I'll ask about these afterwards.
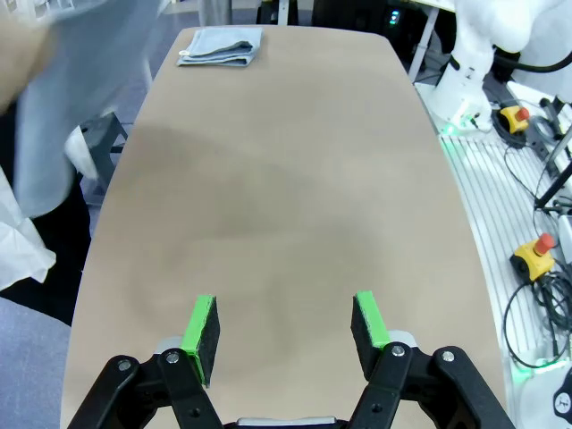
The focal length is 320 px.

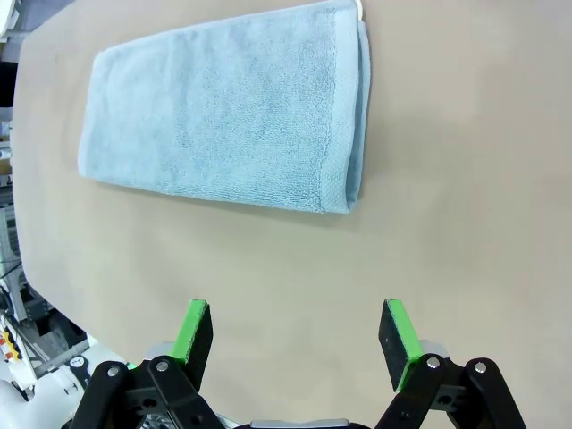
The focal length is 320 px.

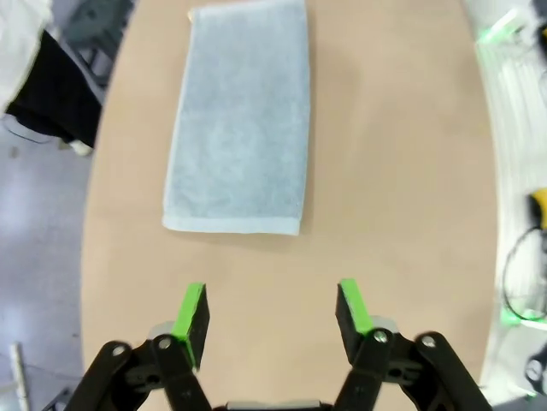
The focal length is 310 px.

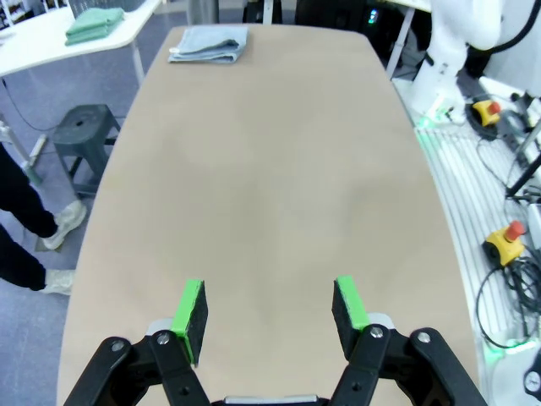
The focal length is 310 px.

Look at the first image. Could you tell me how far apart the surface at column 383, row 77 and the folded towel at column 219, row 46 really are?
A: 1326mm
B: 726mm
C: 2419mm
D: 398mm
D
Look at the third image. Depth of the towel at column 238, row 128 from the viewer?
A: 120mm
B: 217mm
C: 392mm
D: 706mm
C
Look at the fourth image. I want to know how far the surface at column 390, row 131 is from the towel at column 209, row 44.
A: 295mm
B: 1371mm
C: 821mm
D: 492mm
D
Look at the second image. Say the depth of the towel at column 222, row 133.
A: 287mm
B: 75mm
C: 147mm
A
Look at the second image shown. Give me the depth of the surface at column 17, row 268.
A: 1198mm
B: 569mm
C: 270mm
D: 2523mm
A
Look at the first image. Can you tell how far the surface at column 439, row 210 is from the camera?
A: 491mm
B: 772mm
A
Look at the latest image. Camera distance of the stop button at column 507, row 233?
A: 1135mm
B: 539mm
B
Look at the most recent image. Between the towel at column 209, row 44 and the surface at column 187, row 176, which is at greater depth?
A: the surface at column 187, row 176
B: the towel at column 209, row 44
B
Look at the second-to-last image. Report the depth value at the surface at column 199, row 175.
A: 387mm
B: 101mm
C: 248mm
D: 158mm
A
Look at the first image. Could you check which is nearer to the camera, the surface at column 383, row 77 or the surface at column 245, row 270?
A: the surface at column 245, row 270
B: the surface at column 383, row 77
A
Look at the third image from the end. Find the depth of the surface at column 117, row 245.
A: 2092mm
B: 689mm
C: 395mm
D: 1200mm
C
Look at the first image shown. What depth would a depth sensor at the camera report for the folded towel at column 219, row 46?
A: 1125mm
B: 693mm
B
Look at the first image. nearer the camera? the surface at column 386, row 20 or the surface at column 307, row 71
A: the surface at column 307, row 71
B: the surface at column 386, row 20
A
